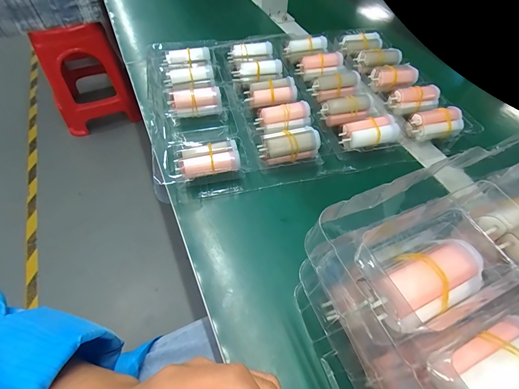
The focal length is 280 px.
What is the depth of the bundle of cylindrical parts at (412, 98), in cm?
38.4
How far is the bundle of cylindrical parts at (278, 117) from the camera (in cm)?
35.0
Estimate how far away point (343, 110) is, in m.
0.352
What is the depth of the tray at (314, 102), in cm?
38.2
